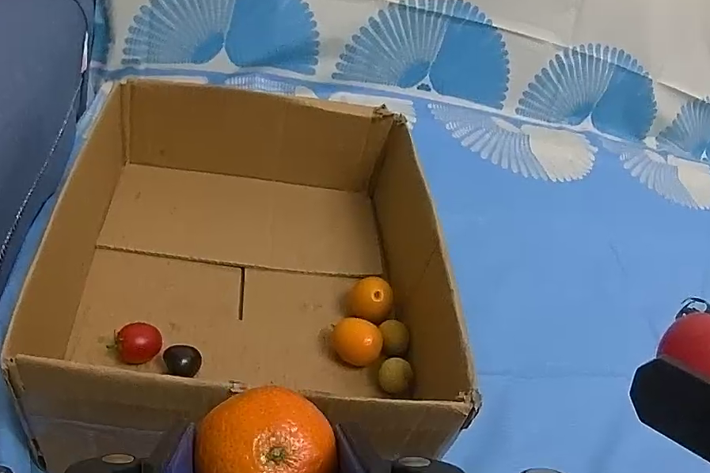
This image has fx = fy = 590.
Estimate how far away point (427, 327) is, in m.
0.425
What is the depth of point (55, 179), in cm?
61.9
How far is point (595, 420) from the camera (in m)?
0.475
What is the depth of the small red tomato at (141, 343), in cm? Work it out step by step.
True size ≈ 3.6 cm
Edges: (114, 343), (162, 343)
Apparent size = 162 - 114 = 48 px
Depth = focal length * true size / apparent size = 590 * 3.6 / 48 = 44.2 cm
